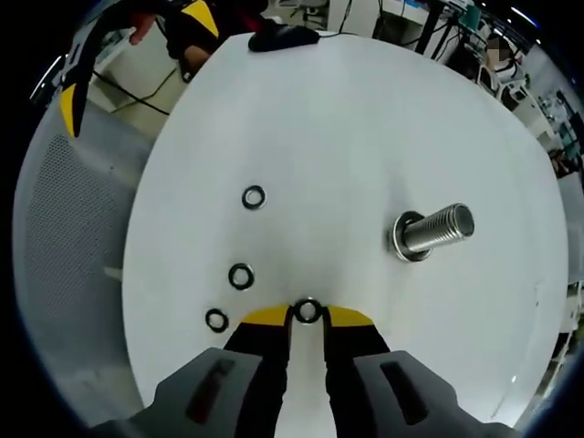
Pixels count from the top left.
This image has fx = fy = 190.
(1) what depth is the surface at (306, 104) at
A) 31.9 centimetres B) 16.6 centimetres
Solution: B) 16.6 centimetres
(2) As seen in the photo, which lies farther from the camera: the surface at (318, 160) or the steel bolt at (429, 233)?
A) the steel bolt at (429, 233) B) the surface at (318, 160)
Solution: B) the surface at (318, 160)
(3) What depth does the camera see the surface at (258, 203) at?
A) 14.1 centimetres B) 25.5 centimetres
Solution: A) 14.1 centimetres
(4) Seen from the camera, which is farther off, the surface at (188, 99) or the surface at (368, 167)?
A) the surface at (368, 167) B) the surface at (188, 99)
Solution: B) the surface at (188, 99)
